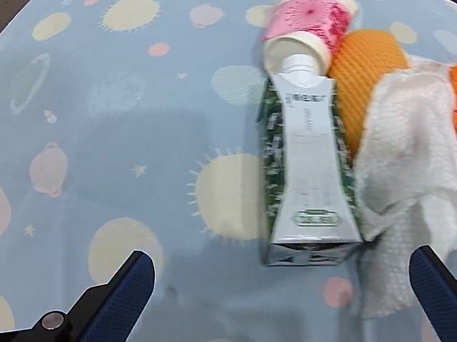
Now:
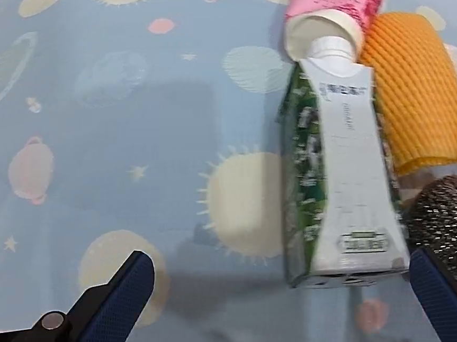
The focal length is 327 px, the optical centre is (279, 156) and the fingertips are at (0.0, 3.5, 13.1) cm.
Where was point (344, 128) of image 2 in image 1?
[304, 128]
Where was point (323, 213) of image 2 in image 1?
[282, 195]
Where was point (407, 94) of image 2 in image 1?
[366, 100]
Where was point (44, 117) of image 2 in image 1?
[59, 126]
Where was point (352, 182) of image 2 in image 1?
[309, 170]
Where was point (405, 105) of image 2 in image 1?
[364, 110]
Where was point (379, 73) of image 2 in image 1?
[343, 84]
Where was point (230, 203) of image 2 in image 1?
[215, 195]
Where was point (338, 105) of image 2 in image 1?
[300, 110]
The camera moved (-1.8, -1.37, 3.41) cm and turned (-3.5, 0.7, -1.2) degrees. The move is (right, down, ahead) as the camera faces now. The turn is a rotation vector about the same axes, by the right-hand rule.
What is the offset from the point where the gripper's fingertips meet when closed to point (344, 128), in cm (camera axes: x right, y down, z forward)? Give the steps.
Same point in image 1: (304, 128)
Lens distortion: small
Corrected for the turn = (304, 128) rotated by (3.5, -0.7, 1.2) degrees = (301, 108)
Disparity in x = 301 − 344 = -43 px
Pixels from centre = 301 − 279 = 22 px
Depth = (focal length × move right − pixels from centre × move ahead) / disparity = (327 × (-1.8) − 22 × 3.41) / (-43) = (-588.6 − 75.02) / (-43) = -663.62 / (-43) = 15.4 cm
Right of the camera = (x − centre x) × depth / focal length = (344 − 279) × 15.4 / 327 = 3.1 cm
Down from the camera = (y − centre y) × depth / focal length = (128 − 156) × 15.4 / 327 = -1.3 cm
Offset = (right, down, depth) − fingertips = (3.1, -1.3, 15.4) − (0.0, 3.5, 13.1) = (3.1, -4.8, 2.3) cm
Between the fingers? no
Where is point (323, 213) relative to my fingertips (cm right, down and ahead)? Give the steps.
Same point in image 1: (282, 195)
Lens distortion: small
Corrected for the turn = (282, 195) rotated by (3.5, -0.7, 1.2) degrees = (277, 175)
Disparity in x = 277 − 323 = -46 px
Pixels from centre = 277 − 279 = -2 px
Depth = (focal length × move right − pixels from centre × move ahead) / disparity = (327 × (-1.8) − (-2) × 3.41) / (-46) = (-588.6 − (-6.82)) / (-46) = -581.78 / (-46) = 12.6 cm
Right of the camera = (x − centre x) × depth / focal length = (323 − 279) × 12.6 / 327 = 1.7 cm
Down from the camera = (y − centre y) × depth / focal length = (213 − 156) × 12.6 / 327 = 2.2 cm
Offset = (right, down, depth) − fingertips = (1.7, 2.2, 12.6) − (0.0, 3.5, 13.1) = (1.7, -1.3, -0.5) cm
Between the fingers? maybe
